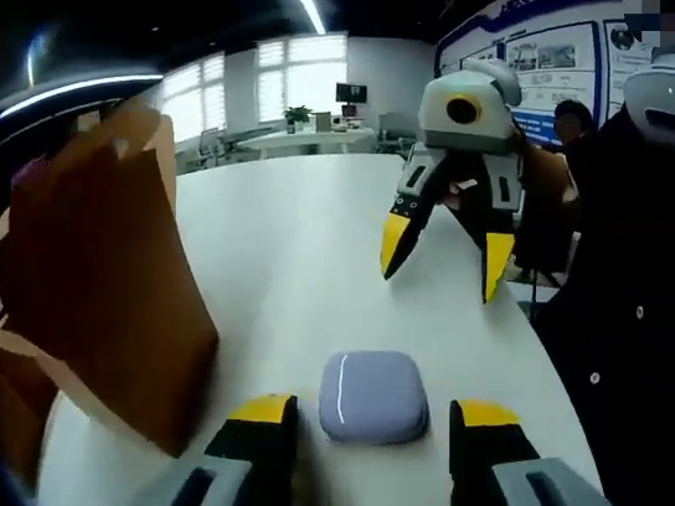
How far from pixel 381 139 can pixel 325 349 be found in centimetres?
406.6

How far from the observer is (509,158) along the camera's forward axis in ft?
0.563

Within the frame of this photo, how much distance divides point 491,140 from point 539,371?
0.566ft

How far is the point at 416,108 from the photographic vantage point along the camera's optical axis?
12.360 ft

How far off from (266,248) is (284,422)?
21.2 centimetres

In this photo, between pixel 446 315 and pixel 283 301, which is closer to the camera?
pixel 446 315

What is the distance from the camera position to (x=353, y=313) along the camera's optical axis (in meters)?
0.184

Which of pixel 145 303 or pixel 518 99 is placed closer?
pixel 145 303

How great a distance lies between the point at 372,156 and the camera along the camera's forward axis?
0.740 meters

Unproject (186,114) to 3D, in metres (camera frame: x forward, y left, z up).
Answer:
(3.814, 2.866, 2.636)

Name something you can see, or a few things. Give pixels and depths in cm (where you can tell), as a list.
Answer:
- rounded lavender case (374, 396): 10.4 cm
- white table (310, 248): 26.9 cm
- brown paper box (99, 285)

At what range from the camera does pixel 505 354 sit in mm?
137

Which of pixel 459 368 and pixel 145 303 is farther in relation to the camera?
pixel 459 368

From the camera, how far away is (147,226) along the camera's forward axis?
0.102 meters

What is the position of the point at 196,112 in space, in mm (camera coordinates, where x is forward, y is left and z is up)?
(3820, 2642, 2636)

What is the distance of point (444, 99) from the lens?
15.6cm

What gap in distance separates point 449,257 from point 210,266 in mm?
246

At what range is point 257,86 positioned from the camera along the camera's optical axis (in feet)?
12.179
